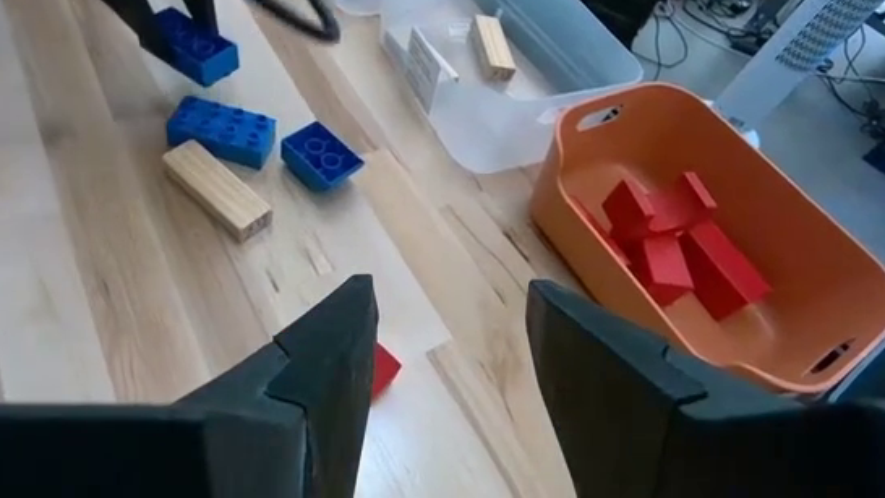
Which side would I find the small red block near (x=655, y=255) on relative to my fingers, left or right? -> right
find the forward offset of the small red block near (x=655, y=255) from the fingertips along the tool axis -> 21.9 centimetres
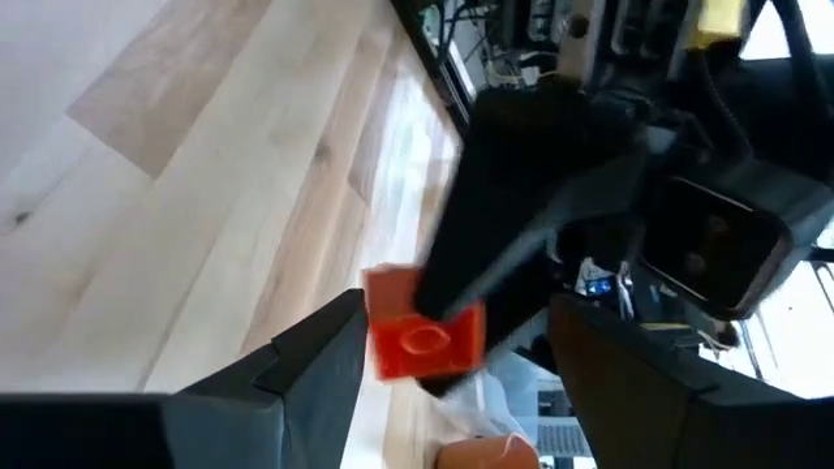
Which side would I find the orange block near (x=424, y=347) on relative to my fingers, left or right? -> left
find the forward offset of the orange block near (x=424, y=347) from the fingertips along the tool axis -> 0.9 centimetres
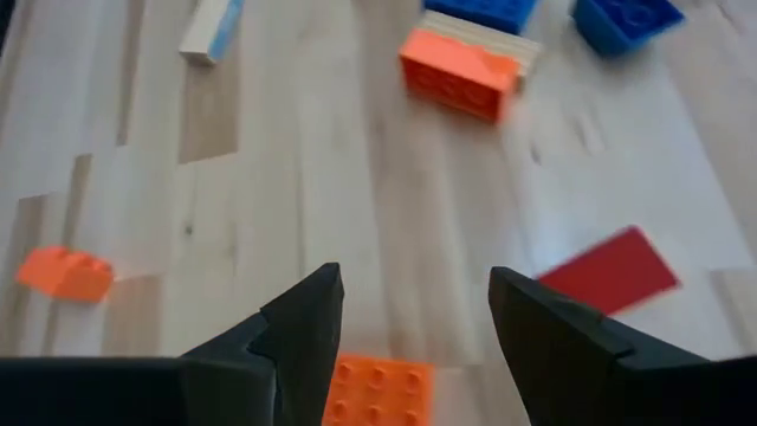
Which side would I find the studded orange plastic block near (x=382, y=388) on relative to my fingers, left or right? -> left
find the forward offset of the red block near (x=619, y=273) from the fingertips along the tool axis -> 5.4 centimetres
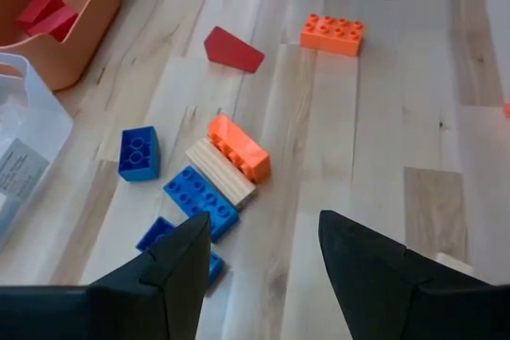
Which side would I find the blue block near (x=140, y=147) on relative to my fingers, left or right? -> left
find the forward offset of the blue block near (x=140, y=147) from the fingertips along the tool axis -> 18.8 centimetres
